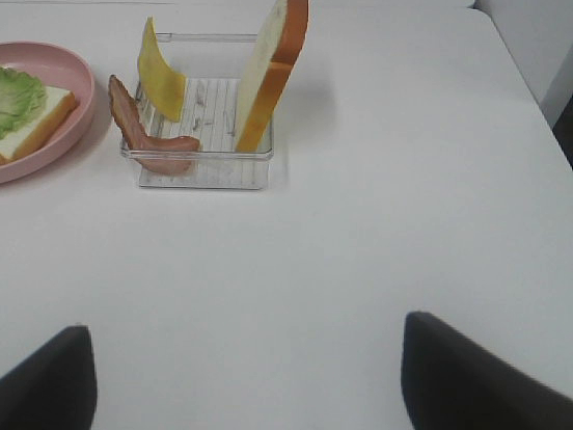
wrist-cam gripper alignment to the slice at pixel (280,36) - Right 0.039 m, then up 0.060 m.
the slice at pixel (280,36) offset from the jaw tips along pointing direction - 0.344 m.
